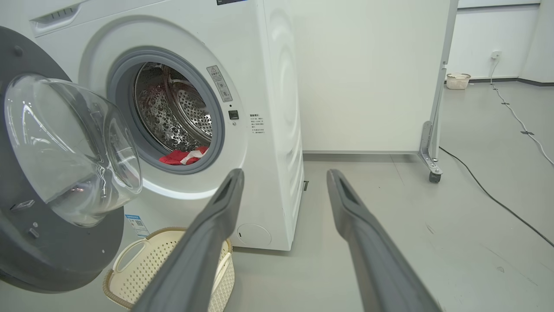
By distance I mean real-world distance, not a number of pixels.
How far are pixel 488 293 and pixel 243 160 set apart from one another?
0.708m

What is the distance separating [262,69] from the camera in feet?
1.342

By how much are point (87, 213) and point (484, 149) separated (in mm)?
1640

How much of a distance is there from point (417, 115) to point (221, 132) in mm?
877

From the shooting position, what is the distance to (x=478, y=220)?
70.8cm

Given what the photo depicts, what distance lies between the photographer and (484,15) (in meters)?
1.943

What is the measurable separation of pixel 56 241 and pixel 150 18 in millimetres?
417

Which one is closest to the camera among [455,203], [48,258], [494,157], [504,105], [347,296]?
[48,258]

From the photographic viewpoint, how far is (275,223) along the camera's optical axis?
0.614 meters

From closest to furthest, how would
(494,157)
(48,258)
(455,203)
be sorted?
(48,258) < (455,203) < (494,157)

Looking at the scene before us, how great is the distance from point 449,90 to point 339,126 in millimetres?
1995

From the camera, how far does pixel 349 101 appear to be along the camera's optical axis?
95.5 centimetres

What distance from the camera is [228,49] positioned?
0.399 m

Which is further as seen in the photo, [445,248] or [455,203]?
[455,203]

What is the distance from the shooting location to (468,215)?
2.405ft

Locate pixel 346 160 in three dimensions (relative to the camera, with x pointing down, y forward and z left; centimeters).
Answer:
(-5.6, 117.9, -39.3)

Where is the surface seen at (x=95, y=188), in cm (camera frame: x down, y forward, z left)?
(3.0, 35.3, 30.9)

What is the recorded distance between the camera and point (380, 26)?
78.3 centimetres

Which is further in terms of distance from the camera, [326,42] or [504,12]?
[504,12]

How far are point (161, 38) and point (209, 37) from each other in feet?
0.373

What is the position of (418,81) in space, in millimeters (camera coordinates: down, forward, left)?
(-367, 854, -585)

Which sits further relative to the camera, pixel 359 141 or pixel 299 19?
pixel 359 141

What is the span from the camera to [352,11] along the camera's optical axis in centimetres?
77.8
